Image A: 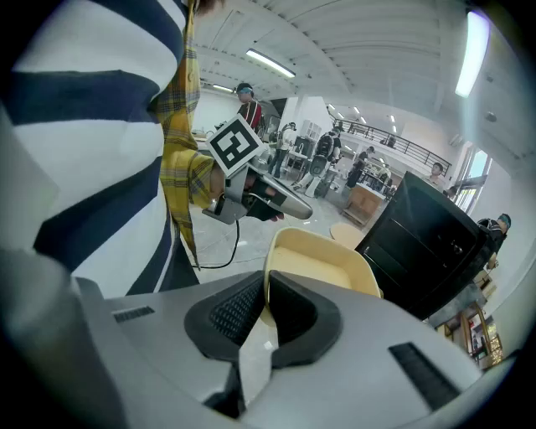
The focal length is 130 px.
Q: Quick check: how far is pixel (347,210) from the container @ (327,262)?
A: 2.95 m
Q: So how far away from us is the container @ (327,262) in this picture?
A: 0.17 m
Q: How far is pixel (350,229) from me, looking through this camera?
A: 1.14 m
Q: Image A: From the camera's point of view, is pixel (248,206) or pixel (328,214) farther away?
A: pixel (328,214)
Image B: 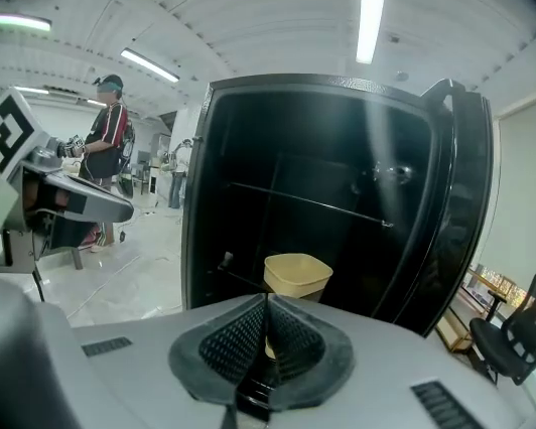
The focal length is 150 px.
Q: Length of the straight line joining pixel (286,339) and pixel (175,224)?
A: 2.70 m
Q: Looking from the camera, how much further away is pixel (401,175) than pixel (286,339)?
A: 0.08 m
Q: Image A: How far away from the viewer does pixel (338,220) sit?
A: 2.33 m
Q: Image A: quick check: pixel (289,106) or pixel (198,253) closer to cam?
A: pixel (198,253)
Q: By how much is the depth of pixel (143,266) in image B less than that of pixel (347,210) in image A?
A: 1.45 m
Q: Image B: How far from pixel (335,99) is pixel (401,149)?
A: 0.11 m
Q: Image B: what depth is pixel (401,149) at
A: 0.15 m
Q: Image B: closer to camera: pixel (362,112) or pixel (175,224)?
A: pixel (362,112)
